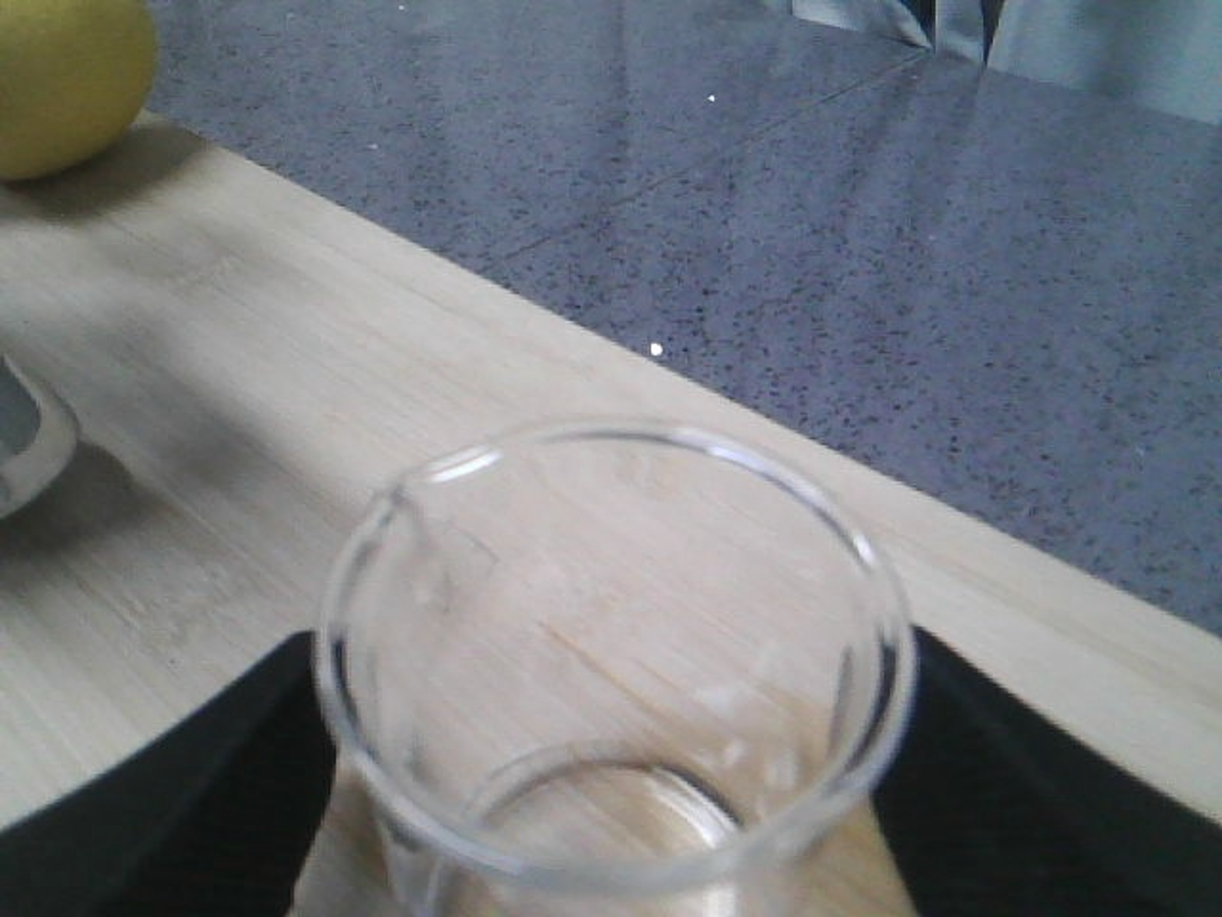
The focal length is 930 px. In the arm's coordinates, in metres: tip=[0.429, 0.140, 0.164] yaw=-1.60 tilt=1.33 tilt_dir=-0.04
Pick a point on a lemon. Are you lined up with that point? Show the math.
Lemon: pixel (79, 58)
Going straight down, the gripper lands at: (619, 800)
Error right in the image ~ -0.139 m
Error up in the image ~ 0.185 m
Image right, in the arm's axes = (cos(yaw), sin(yaw)) = (cos(-1.60), sin(-1.60)) = (-0.029, -1.000)
Image up, in the arm's axes = (-sin(yaw), cos(yaw)) = (1.000, -0.029)
Move = error right * image right + error up * image up = -0.139 * (-0.029, -1.000) + 0.185 * (1.000, -0.029) = (0.189, 0.134) m
New position = tip + move = (0.429, 0.140) + (0.189, 0.134) = (0.618, 0.274) m
Distance to move = sqrt(0.189**2 + 0.134**2) = 0.232 m
Lined up (within 0.02 m)? 0.232 >= 0.02, so no
